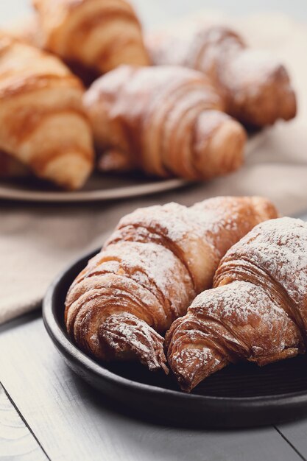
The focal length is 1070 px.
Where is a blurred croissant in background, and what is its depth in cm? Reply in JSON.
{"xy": [163, 123], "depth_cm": 75.2}
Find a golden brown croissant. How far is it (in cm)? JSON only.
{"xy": [154, 274], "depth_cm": 53.1}
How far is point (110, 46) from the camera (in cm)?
82.1
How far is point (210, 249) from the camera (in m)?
0.55
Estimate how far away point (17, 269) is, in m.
0.67
